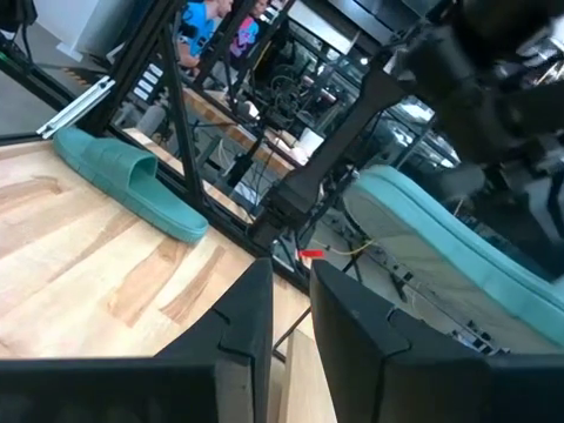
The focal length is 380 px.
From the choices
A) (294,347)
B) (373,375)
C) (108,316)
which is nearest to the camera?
(373,375)

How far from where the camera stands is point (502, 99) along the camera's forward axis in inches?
11.34

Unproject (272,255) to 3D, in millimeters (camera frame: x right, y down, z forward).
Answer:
(-19, 81, 705)

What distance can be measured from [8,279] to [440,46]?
1.369ft

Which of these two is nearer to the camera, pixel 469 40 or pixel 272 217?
pixel 469 40

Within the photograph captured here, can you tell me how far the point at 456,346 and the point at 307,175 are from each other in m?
0.603

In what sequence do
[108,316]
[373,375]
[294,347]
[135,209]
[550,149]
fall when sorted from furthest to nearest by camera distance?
[135,209], [294,347], [108,316], [550,149], [373,375]

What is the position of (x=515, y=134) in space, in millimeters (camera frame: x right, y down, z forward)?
(169, -56, 284)

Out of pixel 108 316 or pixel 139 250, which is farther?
pixel 139 250

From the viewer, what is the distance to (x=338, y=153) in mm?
645

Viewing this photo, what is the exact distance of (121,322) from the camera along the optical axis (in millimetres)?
370

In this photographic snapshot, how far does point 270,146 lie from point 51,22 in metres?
2.863

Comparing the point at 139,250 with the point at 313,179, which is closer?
the point at 139,250

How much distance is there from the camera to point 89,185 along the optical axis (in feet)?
1.745

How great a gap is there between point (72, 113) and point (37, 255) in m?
0.315

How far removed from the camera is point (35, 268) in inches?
13.92

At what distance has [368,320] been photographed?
0.230ft

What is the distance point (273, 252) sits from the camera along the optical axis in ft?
2.343

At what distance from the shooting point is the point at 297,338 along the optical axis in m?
0.459

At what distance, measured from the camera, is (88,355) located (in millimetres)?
318

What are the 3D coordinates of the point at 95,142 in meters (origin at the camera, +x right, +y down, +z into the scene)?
(-0.277, -0.102, 0.553)

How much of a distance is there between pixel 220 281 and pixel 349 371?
0.497m

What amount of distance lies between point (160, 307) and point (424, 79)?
0.356 metres
